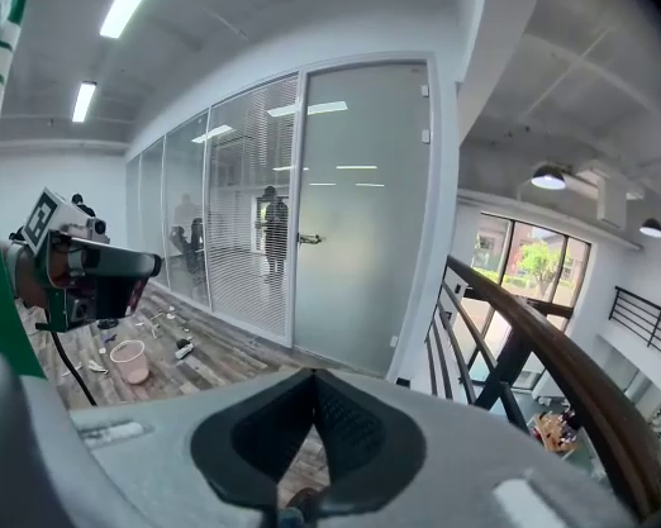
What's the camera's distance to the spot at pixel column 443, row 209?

Around 96 centimetres.

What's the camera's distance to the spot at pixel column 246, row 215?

Around 146 centimetres.

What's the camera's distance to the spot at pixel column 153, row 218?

Around 207 centimetres.

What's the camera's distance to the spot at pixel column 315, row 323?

Around 144 centimetres.

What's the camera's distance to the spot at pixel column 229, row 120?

Around 135 centimetres.

